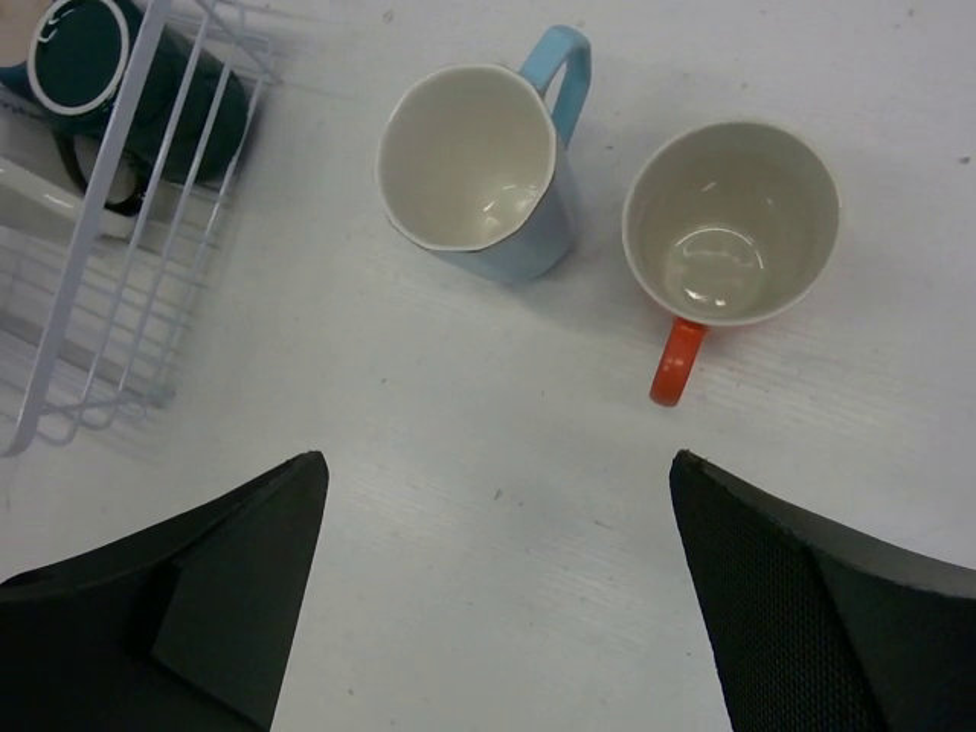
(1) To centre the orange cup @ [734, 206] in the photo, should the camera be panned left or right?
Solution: Right.
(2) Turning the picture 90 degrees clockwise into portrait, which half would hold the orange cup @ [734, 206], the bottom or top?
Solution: Bottom.
